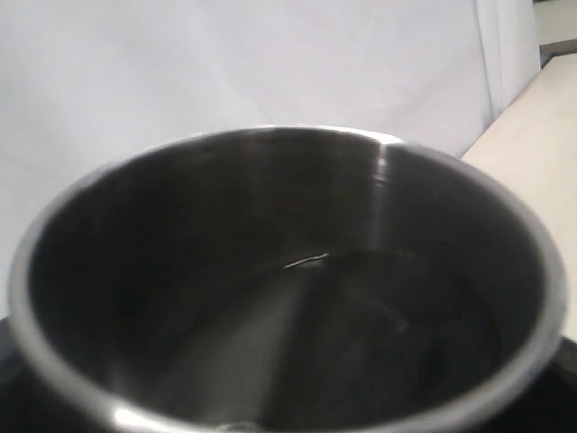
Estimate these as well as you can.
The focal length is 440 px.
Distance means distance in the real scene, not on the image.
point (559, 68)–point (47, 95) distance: 0.858 metres
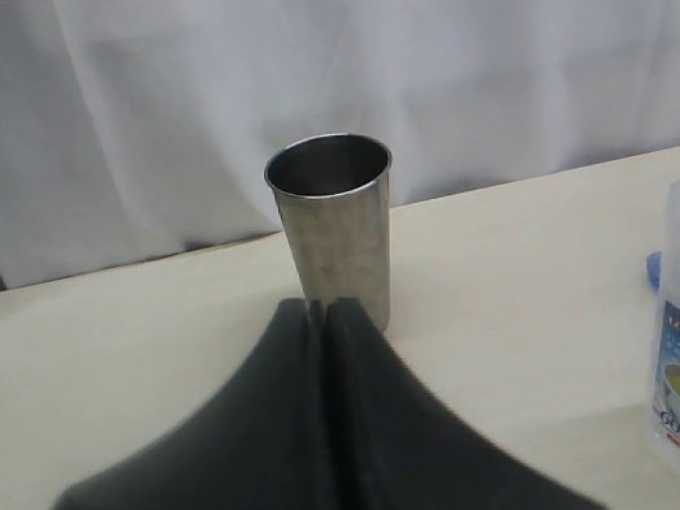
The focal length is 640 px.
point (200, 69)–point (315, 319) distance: 0.473 metres
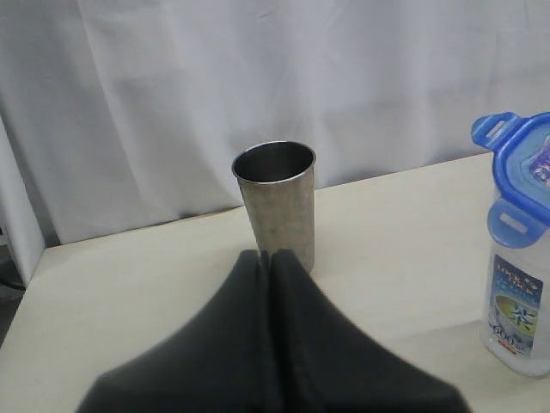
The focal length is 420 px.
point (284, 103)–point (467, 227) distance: 0.288 metres
